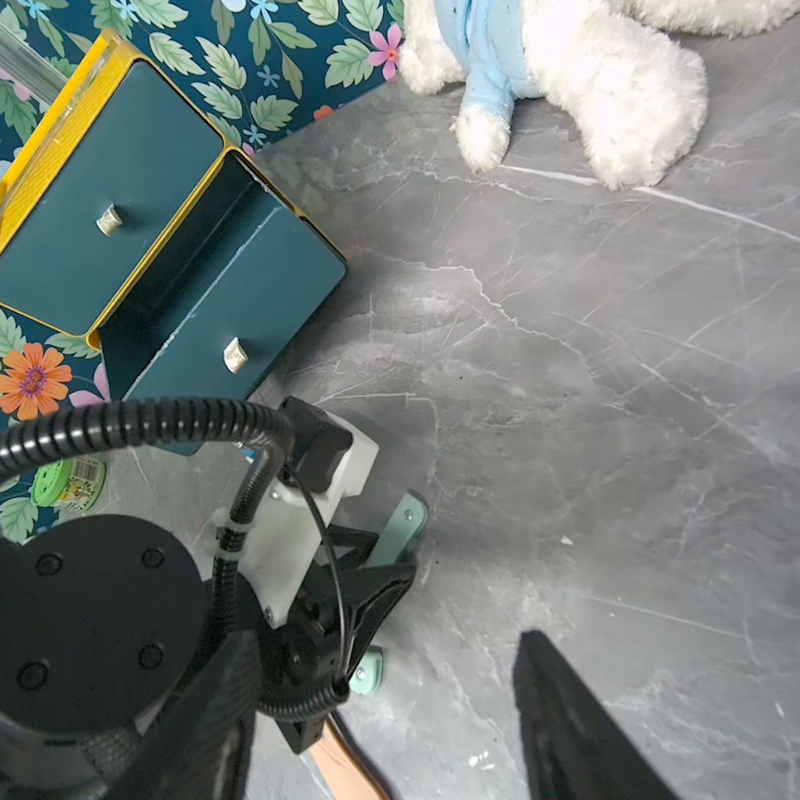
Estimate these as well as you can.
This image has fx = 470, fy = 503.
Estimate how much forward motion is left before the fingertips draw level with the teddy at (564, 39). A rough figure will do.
Still 30 centimetres.
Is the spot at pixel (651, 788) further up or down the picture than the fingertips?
The spot at pixel (651, 788) is further down in the picture.
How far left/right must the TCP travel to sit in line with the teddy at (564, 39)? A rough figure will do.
About 12 centimetres right, I think.
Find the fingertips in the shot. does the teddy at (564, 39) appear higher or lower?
The teddy at (564, 39) is higher in the shot.
